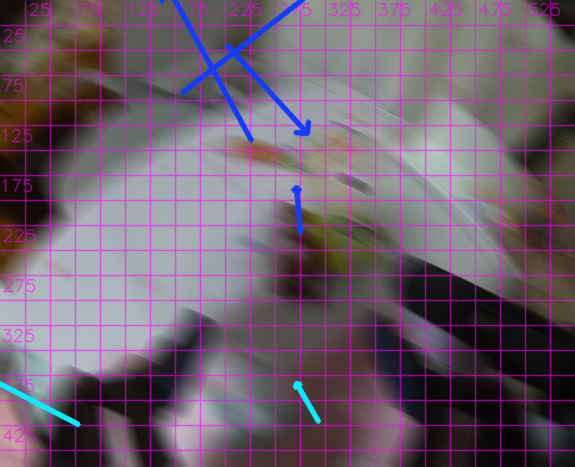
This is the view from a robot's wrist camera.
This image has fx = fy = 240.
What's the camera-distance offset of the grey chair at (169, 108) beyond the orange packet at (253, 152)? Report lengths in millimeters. In this image, the grey chair at (169, 108) is behind the orange packet at (253, 152) by roughly 348mm.
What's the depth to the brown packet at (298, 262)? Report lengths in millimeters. The distance from the camera to the brown packet at (298, 262) is 171mm.
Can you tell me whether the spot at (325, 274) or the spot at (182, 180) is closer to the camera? Checking the spot at (325, 274) against the spot at (182, 180), the one with less depth is the spot at (325, 274).
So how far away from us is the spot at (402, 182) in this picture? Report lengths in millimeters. The spot at (402, 182) is at a depth of 164mm.
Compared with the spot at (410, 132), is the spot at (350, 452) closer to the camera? Yes.
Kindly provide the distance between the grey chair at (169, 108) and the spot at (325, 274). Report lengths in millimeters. The spot at (325, 274) lies at a distance from the grey chair at (169, 108) of about 677mm.
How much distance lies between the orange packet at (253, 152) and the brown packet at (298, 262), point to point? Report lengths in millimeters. Going straight from the orange packet at (253, 152) to the brown packet at (298, 262) covers 126mm.
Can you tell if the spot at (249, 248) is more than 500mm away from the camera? No.
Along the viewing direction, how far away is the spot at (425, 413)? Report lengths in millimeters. The spot at (425, 413) has a depth from the camera of 49mm.
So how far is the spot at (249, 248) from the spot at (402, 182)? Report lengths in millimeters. The spot at (249, 248) and the spot at (402, 182) are 130mm apart.
